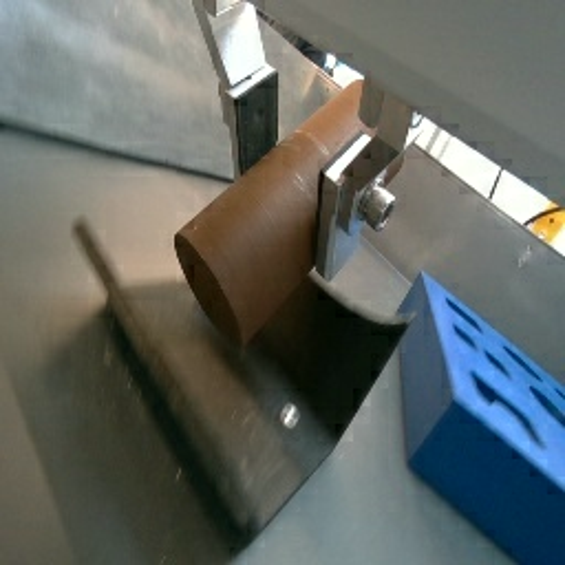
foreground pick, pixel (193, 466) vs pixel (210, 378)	Pixel (193, 466)
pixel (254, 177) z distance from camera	123 millimetres
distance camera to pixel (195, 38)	398 millimetres
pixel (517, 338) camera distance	493 millimetres
